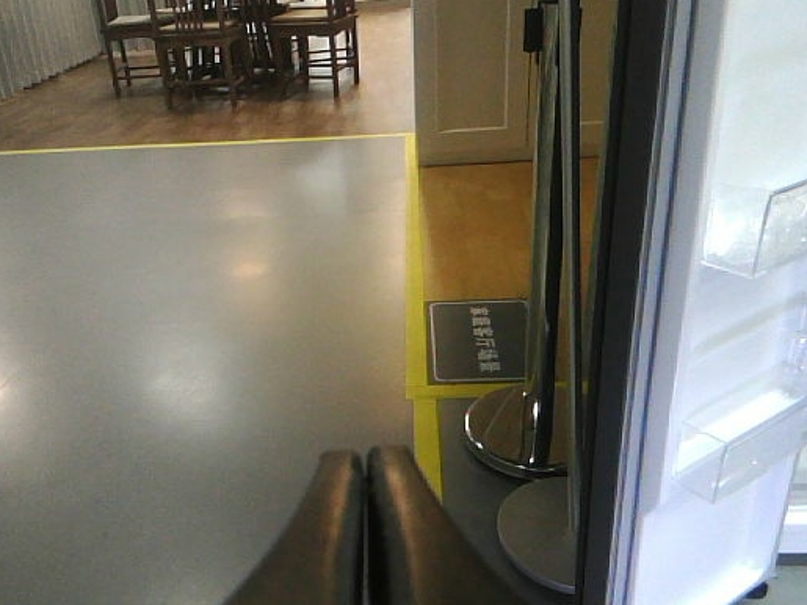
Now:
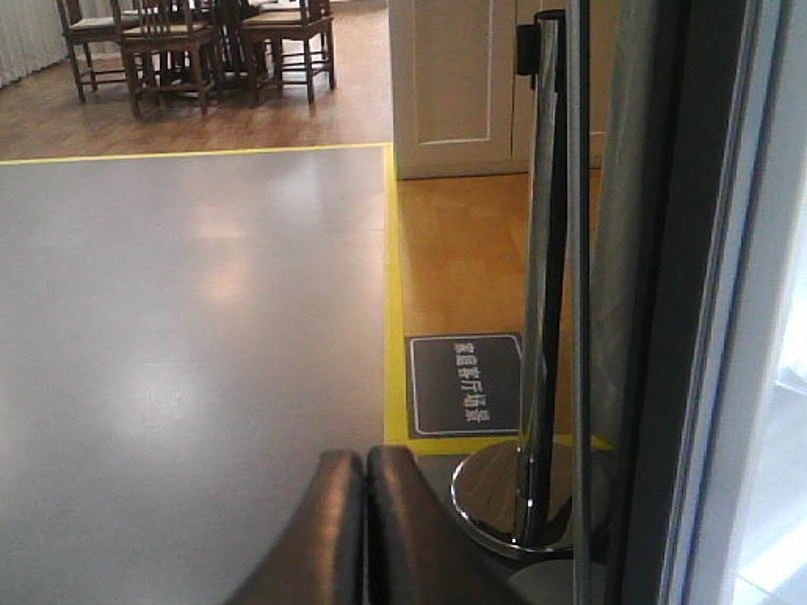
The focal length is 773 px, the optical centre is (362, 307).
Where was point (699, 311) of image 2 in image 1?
[644, 209]
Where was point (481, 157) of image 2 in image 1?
[498, 145]
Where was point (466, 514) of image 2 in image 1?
[480, 444]
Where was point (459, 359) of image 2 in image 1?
[475, 320]
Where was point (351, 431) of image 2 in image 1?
[374, 384]
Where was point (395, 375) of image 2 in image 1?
[415, 334]
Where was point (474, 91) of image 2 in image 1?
[491, 83]
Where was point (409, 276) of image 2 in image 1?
[429, 251]
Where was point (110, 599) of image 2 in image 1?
[168, 509]
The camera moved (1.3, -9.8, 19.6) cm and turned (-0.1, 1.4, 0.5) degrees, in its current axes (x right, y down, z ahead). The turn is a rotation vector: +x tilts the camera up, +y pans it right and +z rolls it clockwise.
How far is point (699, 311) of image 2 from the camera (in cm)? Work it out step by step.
Same point in image 1: (644, 209)
Lens distortion: small
With the camera's turn undone = (644, 209) rotated by (0.1, -1.4, -0.5) degrees = (622, 206)
Parallax in y = 206 - 311 = -105 px
Pixels from centre = 206 - 307 = -101 px
Depth = (focal length × move down - pixels from centre × move ahead) / parallax = (773 × (-9.8) - (-101) × 19.6) / (-105) = (-7575.4 - (-1979.6)) / (-105) = -5595.8 / (-105) = 53.3 cm
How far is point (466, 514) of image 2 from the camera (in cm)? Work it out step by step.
Same point in image 1: (480, 444)
Lens distortion: small
With the camera's turn undone = (480, 444) rotated by (0.1, -1.4, -0.5) degrees = (462, 441)
Parallax in y = 441 - 514 = -73 px
Pixels from centre = 441 - 307 = 134 px
Depth = (focal length × move down - pixels from centre × move ahead) / parallax = (773 × (-9.8) - 134 × 19.6) / (-73) = (-7575.4 - 2626.4) / (-73) = -10201.8 / (-73) = 139.8 cm
